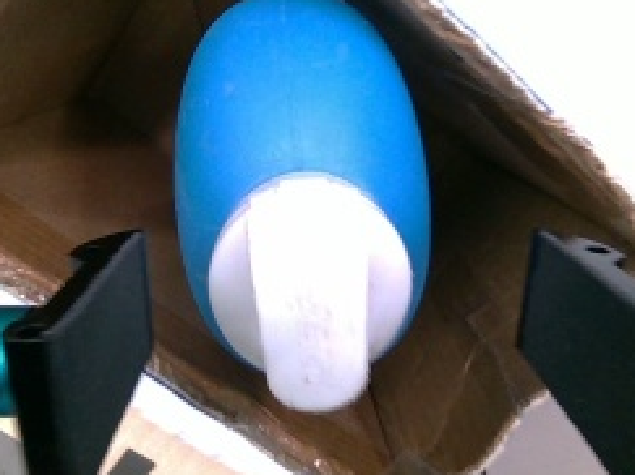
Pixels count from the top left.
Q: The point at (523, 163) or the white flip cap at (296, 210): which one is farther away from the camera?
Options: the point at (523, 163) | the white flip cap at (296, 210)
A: the point at (523, 163)
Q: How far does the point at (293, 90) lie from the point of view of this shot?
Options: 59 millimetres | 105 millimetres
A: 105 millimetres
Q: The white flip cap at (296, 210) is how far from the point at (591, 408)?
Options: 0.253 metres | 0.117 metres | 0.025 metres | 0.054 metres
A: 0.054 metres
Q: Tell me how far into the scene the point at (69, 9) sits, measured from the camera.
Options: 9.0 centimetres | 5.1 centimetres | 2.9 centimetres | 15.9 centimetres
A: 15.9 centimetres
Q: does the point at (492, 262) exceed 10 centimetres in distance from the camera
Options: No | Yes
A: Yes
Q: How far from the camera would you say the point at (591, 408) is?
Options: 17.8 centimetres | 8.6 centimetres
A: 8.6 centimetres
